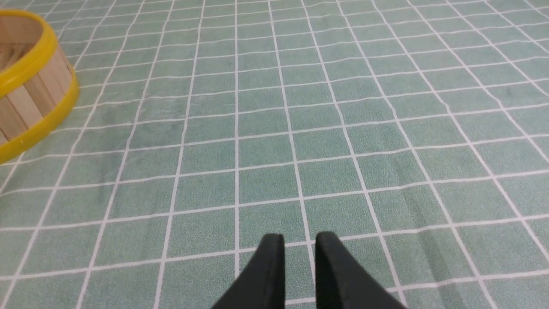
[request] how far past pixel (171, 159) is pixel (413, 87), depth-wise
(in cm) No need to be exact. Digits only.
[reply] 5
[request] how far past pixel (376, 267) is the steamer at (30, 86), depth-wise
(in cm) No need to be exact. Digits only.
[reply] 11
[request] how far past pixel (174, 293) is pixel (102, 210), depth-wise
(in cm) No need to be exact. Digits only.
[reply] 6
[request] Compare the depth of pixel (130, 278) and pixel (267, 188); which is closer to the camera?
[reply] pixel (130, 278)
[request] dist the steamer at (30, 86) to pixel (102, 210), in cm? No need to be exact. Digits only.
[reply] 15
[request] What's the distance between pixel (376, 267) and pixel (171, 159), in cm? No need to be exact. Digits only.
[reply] 19
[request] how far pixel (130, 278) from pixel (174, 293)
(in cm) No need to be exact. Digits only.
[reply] 3
